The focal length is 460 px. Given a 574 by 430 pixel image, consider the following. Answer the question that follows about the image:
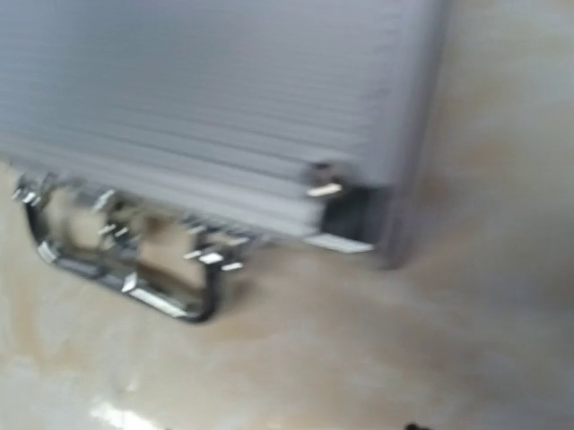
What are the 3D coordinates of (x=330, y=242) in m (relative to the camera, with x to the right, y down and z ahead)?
(0.014, 0.008, 0.131)

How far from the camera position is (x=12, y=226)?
0.708ft

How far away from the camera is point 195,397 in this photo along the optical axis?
0.551 ft

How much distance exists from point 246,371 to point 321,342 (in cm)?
3.1

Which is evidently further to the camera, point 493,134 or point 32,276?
point 32,276

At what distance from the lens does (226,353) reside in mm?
168

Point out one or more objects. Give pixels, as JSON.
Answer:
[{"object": "corner latch", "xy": [327, 190]}, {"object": "case", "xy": [224, 90]}]

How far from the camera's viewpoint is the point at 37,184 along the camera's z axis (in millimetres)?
179

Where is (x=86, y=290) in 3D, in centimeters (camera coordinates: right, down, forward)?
(-8.7, 3.4, 19.3)

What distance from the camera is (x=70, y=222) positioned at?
8.00 inches

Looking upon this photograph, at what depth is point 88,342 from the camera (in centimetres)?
18.8

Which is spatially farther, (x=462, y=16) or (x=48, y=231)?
(x=48, y=231)

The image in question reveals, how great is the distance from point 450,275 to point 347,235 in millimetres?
47

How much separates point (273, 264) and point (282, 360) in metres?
0.035

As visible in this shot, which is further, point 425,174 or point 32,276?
point 32,276

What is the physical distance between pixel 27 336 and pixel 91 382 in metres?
0.045

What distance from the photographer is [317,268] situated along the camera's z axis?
0.164 meters

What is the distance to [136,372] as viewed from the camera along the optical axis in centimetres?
17.8
